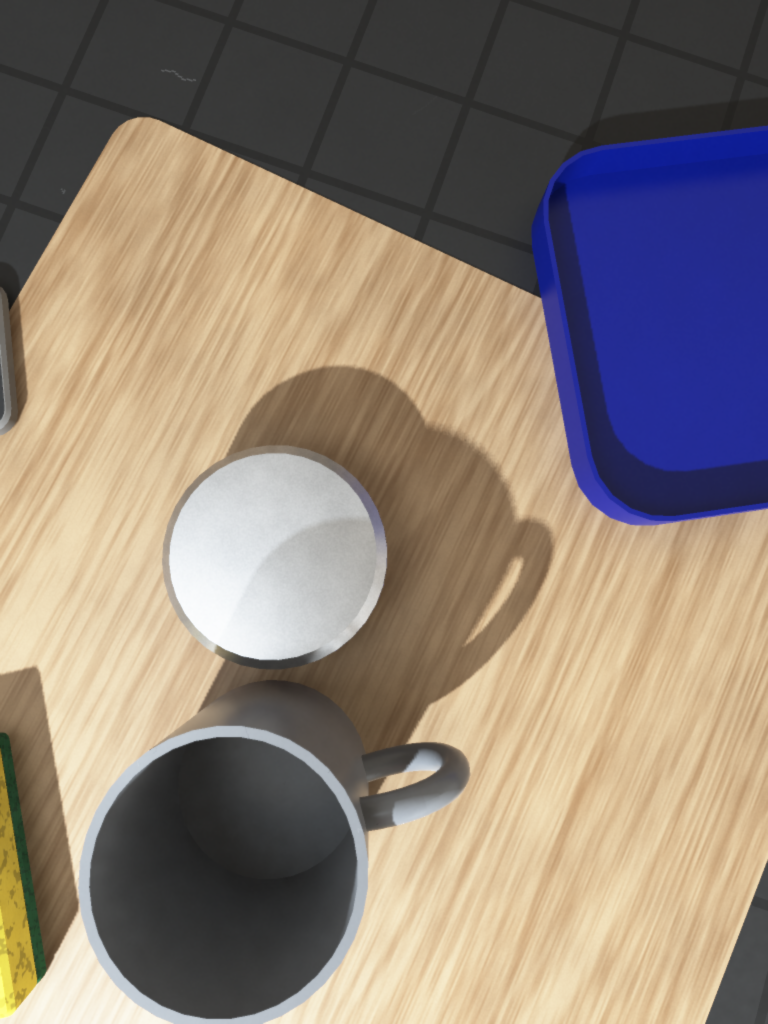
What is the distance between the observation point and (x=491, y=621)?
26.7 cm

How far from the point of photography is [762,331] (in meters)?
0.281

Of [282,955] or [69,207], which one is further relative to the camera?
[69,207]

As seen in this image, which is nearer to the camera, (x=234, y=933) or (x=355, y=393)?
(x=234, y=933)

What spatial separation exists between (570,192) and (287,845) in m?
0.308

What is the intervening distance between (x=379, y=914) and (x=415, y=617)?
0.119 meters

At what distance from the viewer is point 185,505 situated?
234 millimetres

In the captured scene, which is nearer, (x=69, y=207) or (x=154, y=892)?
(x=154, y=892)

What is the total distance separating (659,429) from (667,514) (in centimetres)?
3.8

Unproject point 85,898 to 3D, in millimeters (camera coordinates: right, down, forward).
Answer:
(-82, 106, 172)

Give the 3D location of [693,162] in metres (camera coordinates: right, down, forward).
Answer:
(0.143, -0.162, 0.290)

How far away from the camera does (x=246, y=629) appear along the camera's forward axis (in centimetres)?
23.0

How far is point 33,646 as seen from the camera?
261 mm

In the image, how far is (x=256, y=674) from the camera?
0.860ft

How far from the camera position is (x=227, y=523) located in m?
0.234

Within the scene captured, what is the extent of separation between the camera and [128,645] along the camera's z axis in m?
0.262

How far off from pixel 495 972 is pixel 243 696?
154mm
